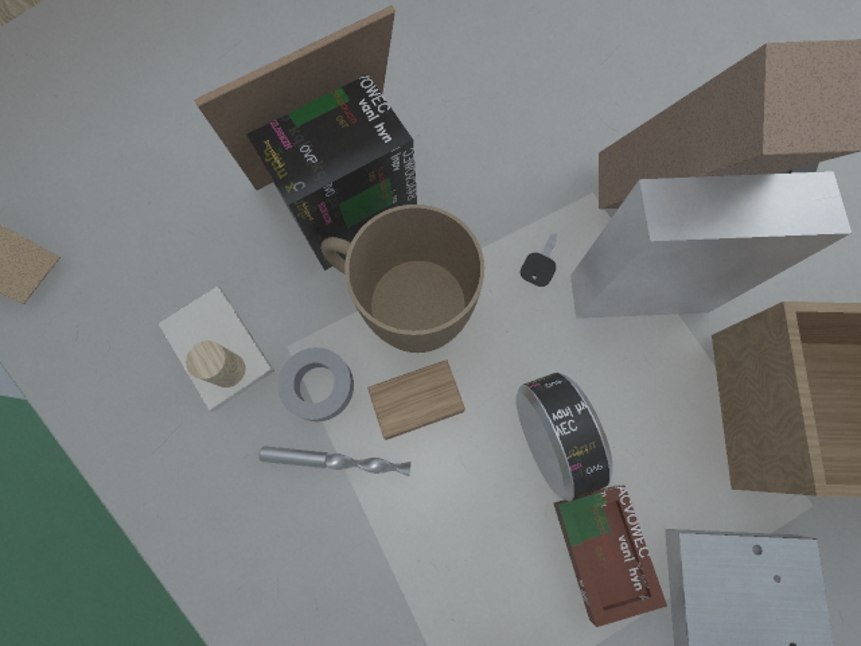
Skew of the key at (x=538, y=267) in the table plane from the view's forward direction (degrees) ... 29°
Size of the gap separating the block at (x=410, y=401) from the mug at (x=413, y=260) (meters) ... 0.01 meters
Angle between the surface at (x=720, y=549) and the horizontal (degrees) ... 0°
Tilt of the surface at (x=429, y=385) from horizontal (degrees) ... 0°
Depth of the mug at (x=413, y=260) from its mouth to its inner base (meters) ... 0.08 meters
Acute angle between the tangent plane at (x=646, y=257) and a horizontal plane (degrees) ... 90°
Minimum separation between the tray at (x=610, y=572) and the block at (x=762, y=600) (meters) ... 0.01 meters
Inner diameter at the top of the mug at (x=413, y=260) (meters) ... 0.09 meters
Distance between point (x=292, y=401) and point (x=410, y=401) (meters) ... 0.09 meters
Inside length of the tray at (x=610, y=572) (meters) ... 0.07 meters
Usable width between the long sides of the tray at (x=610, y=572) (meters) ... 0.04 meters
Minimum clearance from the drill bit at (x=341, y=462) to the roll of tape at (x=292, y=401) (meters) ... 0.02 meters
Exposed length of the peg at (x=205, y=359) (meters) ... 0.04 meters
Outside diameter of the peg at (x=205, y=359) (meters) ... 0.03 meters
